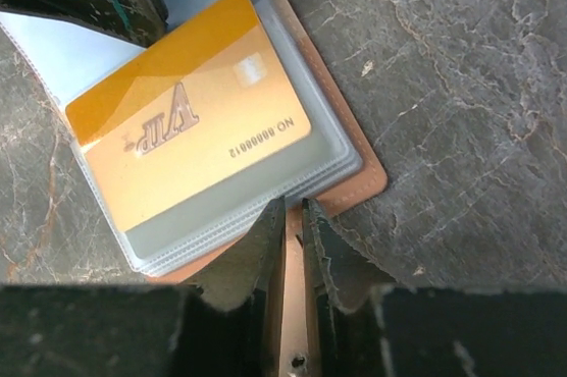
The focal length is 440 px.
Input: Would you mind estimating how wide the gold card near (x=196, y=110) is? Reply in plain English.
Output: The real width of the gold card near (x=196, y=110) is roughly 5.3 cm.
Input: Let me know the depth of the gold card near (x=196, y=110). Reply in plain English.
Output: The depth of the gold card near (x=196, y=110) is 15.4 cm.
